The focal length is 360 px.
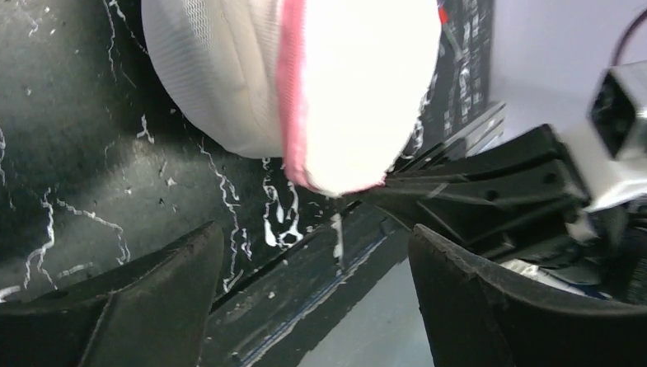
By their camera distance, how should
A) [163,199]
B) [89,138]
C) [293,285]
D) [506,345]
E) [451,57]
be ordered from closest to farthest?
[506,345] → [89,138] → [163,199] → [293,285] → [451,57]

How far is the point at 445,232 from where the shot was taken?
0.806 feet

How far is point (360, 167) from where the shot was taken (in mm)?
203

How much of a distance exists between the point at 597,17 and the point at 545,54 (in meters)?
0.082

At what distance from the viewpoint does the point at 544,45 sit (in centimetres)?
60.4

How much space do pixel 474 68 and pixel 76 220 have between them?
56.9cm

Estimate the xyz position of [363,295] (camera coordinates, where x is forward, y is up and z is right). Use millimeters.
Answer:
(425, -134, 47)

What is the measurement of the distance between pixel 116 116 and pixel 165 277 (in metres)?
0.132

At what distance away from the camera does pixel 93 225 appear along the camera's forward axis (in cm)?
18.9

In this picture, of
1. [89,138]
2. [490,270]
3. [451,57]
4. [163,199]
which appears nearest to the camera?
[490,270]

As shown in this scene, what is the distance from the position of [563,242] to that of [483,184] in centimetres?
5.9

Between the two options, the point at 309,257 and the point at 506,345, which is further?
the point at 309,257

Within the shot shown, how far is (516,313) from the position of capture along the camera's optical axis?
0.068m

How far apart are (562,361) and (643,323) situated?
1.7 cm

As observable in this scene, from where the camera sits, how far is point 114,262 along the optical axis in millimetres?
200

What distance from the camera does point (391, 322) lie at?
0.502 metres

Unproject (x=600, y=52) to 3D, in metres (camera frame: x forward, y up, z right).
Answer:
(0.560, 0.207, 0.437)

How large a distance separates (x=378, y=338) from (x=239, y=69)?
43.6cm

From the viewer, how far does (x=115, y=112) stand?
0.187m

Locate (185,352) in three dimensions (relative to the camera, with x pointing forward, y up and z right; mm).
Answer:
(108, -52, -42)

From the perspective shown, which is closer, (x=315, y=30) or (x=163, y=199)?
(x=315, y=30)

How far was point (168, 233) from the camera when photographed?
0.222m

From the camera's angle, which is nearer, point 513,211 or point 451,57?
point 513,211
